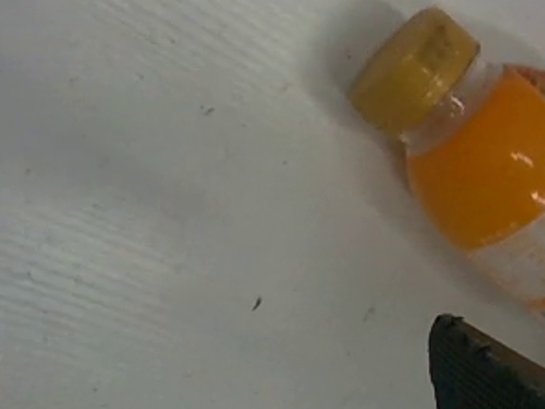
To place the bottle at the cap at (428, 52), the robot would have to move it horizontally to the left in the image.
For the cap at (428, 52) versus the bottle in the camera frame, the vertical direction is up.
